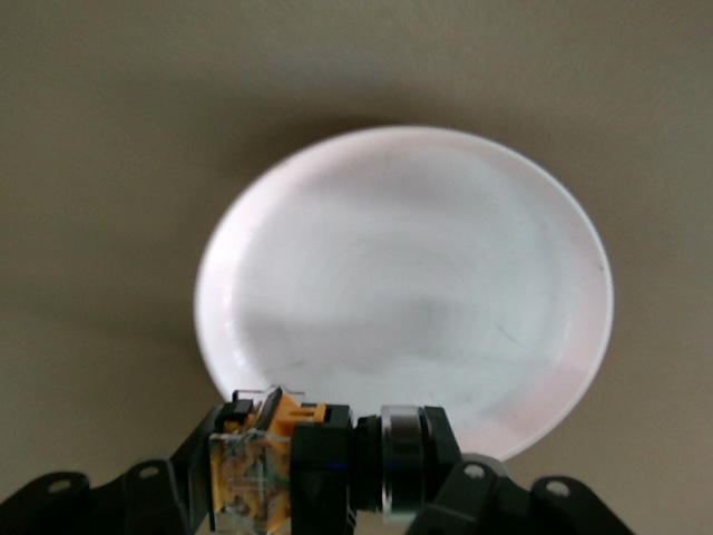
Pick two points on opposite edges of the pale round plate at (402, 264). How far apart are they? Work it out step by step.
Real size ~ 17.2 cm
Edge pixels: (211, 236), (611, 324)
Apparent size = sqrt((611 - 211)**2 + (324 - 236)**2) = 410 px
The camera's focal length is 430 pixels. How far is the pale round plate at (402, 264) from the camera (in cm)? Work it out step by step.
Depth = focal length * real size / apparent size = 430 * 17.2 / 410 = 18.0 cm
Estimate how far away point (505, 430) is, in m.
0.22
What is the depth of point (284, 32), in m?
0.16
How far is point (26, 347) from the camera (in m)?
0.23
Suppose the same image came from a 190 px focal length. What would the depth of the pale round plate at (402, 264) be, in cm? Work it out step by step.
Depth = focal length * real size / apparent size = 190 * 17.2 / 410 = 8.0 cm
